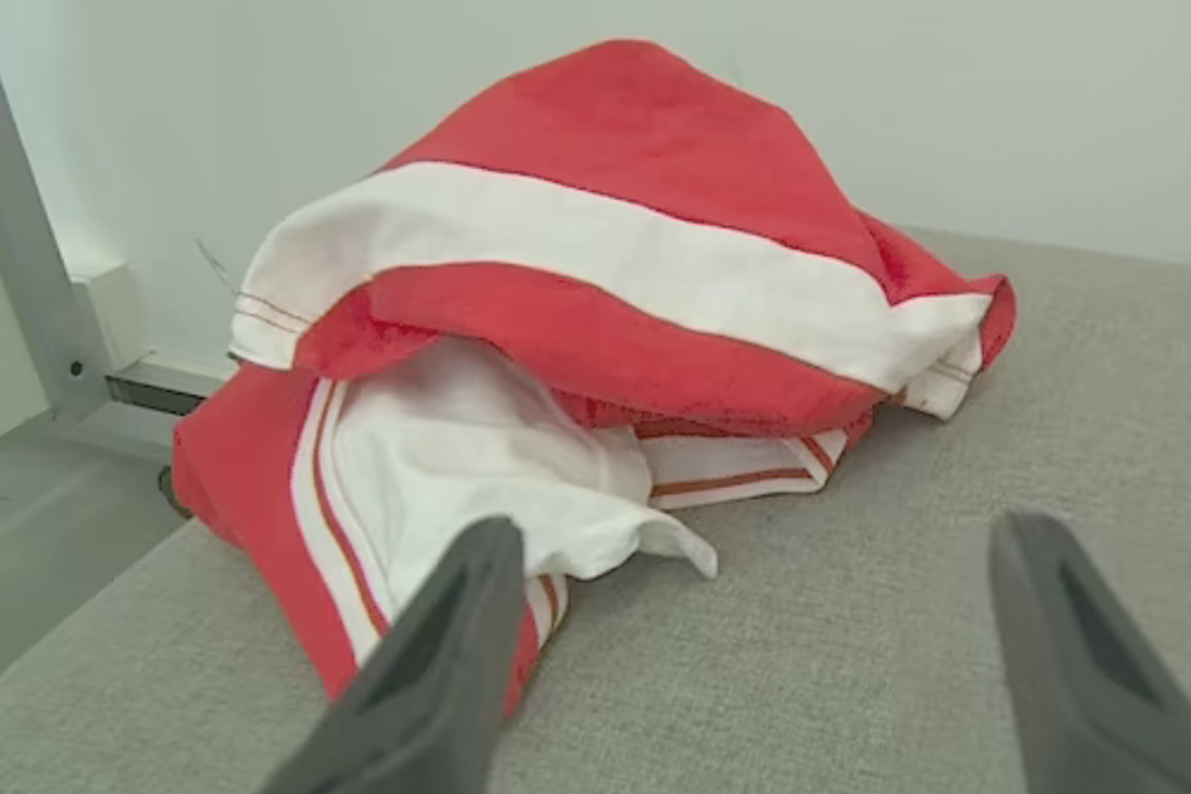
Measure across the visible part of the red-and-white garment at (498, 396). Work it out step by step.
Physical span ≈ 20.6 cm
Endpoints: (254, 558), (831, 176)
Apparent span = √((831 - 254)² + (558 - 176)²) = 692 px
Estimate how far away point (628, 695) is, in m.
0.289
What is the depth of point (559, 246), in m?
0.303
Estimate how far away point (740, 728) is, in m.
0.279
